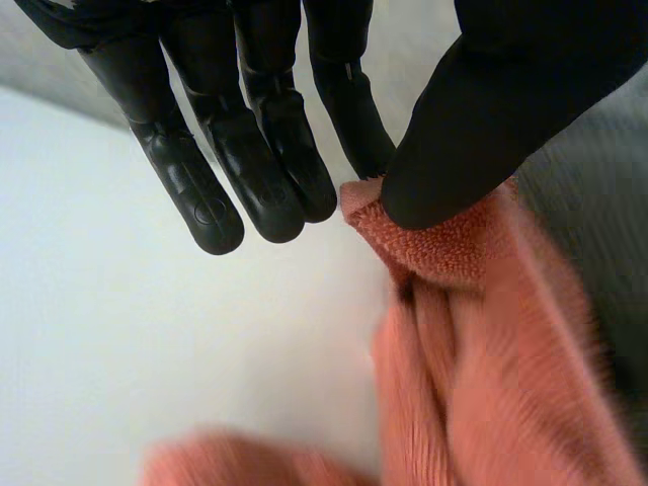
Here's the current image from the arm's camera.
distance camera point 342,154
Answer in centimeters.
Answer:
Around 54.4 centimetres.
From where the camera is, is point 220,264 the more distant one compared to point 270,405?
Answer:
Yes.
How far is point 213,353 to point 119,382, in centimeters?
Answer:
Around 7.7 centimetres.
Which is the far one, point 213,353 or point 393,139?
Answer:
Point 393,139.
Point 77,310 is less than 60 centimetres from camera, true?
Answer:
Yes.
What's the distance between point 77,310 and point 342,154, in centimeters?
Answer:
Around 36.2 centimetres.
